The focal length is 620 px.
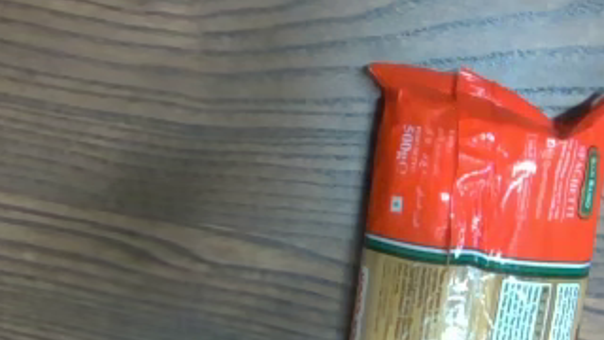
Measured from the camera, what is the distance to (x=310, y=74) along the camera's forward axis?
0.796 ft

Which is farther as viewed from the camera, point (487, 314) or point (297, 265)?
point (297, 265)

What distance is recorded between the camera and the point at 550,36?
0.239 metres

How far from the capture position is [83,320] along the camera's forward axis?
0.250 meters

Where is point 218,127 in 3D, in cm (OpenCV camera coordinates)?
(-3.3, -1.6, 24.5)

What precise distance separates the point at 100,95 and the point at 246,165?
0.064 m

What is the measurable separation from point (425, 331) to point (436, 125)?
2.82 inches

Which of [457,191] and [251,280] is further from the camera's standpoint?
[251,280]

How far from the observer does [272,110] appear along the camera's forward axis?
24.4cm

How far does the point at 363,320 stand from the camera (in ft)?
0.739

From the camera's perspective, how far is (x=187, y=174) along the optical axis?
246 millimetres

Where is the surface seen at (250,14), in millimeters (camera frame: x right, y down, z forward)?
(-20, -60, 243)

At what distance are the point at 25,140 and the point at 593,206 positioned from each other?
217mm

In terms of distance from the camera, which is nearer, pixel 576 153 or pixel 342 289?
pixel 576 153

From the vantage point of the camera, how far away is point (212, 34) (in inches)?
9.59

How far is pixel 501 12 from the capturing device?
0.239m

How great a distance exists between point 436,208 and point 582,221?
51 millimetres

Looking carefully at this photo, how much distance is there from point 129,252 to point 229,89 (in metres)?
0.077

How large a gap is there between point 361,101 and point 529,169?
0.229 feet

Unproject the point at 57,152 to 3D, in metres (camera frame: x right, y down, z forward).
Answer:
(-0.098, -0.007, 0.248)

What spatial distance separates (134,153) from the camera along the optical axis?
247 millimetres
